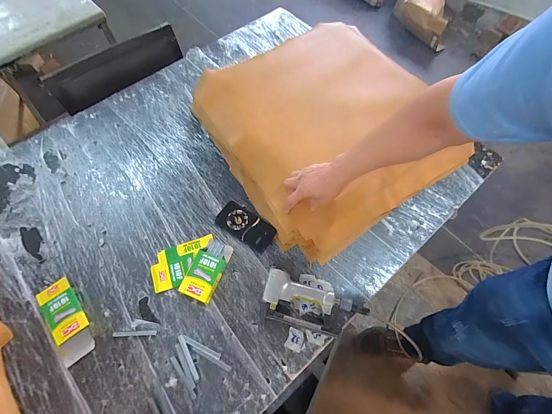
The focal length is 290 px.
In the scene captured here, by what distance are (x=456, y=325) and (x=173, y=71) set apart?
3.862 feet

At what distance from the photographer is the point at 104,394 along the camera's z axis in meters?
0.625

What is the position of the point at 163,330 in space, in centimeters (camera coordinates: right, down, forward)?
(-26.6, 29.2, 67.7)

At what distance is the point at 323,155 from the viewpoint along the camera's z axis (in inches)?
31.11

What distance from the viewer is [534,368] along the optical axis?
55.0 centimetres

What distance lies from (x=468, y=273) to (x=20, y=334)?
172.5cm

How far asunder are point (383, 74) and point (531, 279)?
66.0cm

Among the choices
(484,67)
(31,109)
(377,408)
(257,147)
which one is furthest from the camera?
(31,109)

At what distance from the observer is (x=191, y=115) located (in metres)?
0.977

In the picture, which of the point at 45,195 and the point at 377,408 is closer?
the point at 45,195

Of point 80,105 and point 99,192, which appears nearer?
point 99,192

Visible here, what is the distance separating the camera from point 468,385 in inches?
40.73

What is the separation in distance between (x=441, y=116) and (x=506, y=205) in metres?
1.752

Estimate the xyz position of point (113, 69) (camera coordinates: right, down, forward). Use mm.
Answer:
(-597, -508, 1053)

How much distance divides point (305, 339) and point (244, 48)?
104.8cm

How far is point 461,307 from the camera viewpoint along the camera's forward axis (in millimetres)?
640

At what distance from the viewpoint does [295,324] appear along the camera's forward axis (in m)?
0.673

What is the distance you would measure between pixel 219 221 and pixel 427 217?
23.02 inches

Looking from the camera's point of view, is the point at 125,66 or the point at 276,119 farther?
the point at 125,66

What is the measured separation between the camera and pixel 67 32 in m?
1.348

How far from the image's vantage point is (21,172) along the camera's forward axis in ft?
2.824

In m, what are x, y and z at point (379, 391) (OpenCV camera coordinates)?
(0.370, 0.664, 1.027)

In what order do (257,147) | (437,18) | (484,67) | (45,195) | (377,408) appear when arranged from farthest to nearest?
(437,18) > (377,408) > (45,195) > (257,147) > (484,67)
